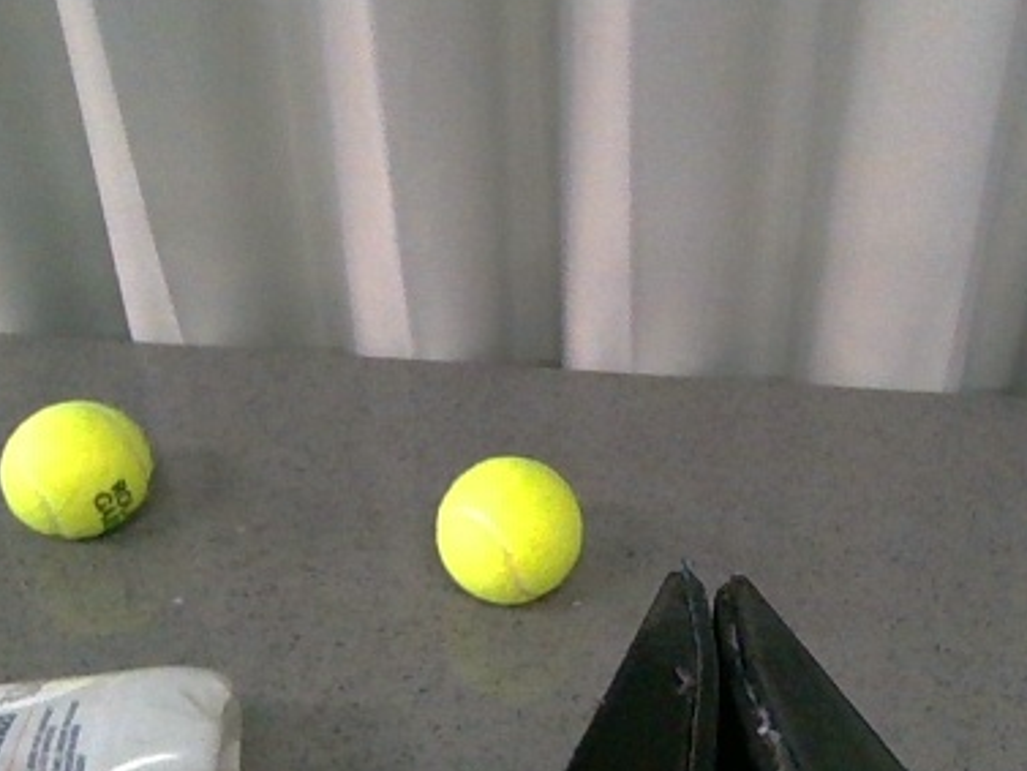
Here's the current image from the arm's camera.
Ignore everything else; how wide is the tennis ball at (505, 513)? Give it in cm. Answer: Approximately 6.7 cm.
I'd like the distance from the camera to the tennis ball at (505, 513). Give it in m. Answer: Approximately 0.489 m.
